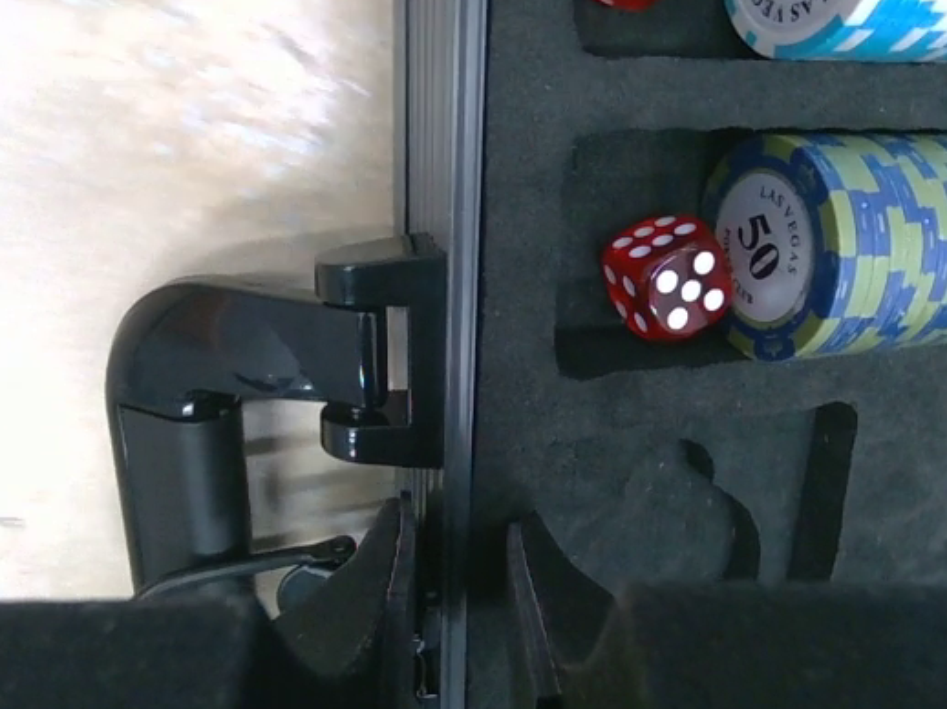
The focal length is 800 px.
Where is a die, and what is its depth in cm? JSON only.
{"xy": [662, 258], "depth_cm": 13.5}
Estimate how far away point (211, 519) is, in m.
0.159
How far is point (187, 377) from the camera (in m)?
0.149
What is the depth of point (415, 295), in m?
0.129
